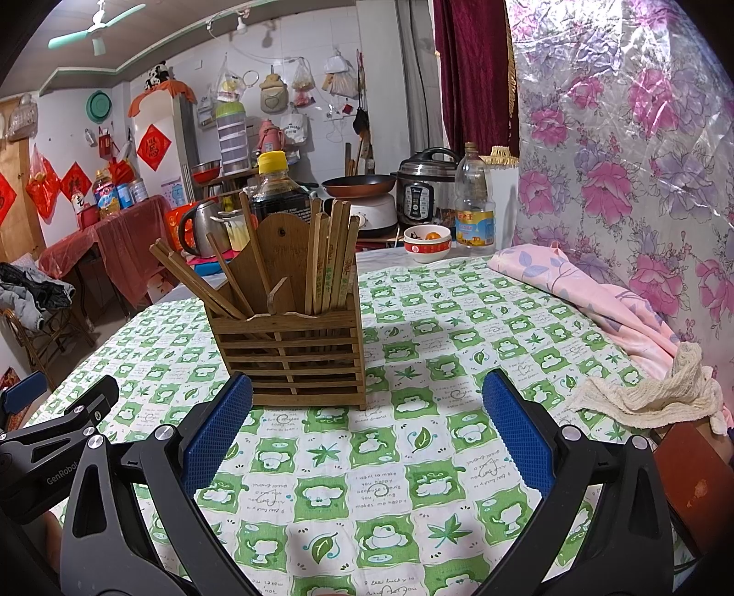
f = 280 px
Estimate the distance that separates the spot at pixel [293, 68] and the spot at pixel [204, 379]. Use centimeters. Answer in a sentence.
The spot at pixel [204, 379] lies at a distance from the spot at pixel [293, 68] of about 248.8 centimeters.
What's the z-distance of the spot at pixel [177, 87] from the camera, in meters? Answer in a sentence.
From where the picture was taken, the spot at pixel [177, 87] is about 1.487 meters away.
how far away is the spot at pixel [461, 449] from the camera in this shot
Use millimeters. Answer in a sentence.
The spot at pixel [461, 449] has a depth from the camera of 211 millimeters.
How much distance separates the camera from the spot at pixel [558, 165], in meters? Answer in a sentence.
The z-distance from the camera to the spot at pixel [558, 165] is 0.433 meters.
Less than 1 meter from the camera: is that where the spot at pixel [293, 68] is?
No.
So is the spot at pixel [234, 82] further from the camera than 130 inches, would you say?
No.
